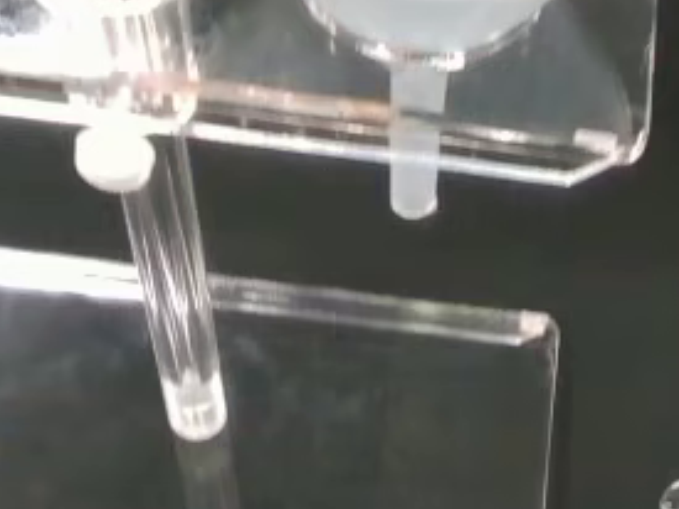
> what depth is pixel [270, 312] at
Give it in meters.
Looks like 0.451 meters.
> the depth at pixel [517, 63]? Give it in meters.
The depth is 0.262 meters.
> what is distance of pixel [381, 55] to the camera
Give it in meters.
Its depth is about 0.264 meters.
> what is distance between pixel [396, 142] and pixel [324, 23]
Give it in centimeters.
I get 2.5 centimeters.
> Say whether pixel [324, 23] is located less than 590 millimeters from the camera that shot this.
Yes
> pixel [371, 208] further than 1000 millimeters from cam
No
